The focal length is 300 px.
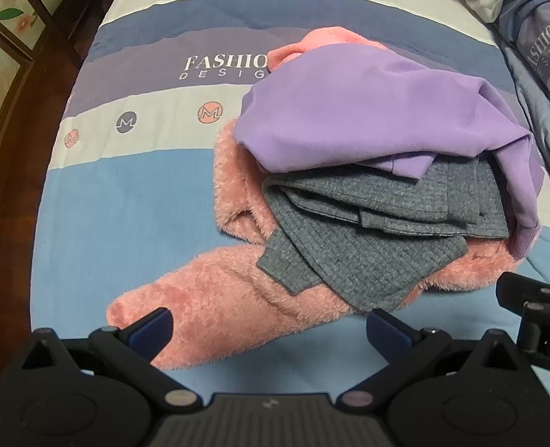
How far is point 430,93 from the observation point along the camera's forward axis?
9.90 inches

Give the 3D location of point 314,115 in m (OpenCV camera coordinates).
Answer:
(0.036, -0.099, 0.263)

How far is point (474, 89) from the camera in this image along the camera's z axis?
0.844 ft

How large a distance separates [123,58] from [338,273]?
0.569 m

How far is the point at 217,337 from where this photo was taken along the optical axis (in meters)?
0.348

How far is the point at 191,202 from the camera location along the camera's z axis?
396 mm

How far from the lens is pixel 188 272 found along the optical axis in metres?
0.368

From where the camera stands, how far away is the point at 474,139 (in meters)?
0.251

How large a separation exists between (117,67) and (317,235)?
517 millimetres

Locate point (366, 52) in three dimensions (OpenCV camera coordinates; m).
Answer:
(0.102, -0.192, 0.287)

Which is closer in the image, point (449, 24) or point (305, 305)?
point (305, 305)

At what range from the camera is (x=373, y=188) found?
0.264 meters

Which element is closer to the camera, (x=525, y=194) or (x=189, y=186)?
(x=525, y=194)

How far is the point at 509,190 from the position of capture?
0.260 m

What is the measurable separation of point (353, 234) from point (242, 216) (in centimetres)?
14.2

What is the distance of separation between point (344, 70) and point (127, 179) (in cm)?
33.9

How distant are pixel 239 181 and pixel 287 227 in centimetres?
8.7

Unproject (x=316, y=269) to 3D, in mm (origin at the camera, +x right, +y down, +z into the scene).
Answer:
(42, 47, 303)

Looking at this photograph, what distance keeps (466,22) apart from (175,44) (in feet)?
2.030

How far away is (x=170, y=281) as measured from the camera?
0.369 m
